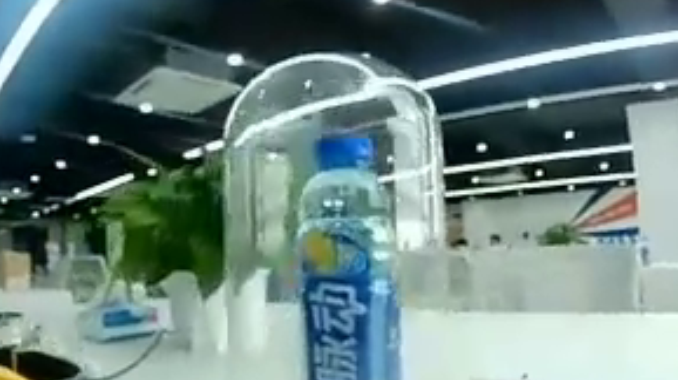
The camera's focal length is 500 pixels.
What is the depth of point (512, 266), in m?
1.248
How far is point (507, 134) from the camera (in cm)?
511.0
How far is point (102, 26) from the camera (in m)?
3.290
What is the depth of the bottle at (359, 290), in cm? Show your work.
Real span: about 6.0 cm
Edge pixels: (300, 293), (394, 289)
Apparent span = sqrt((394 - 300)^2 + (293 - 289)^2) = 94 px
Distance from the camera = focal length * real span / apparent span = 500 * 6.0 / 94 = 31.9 cm
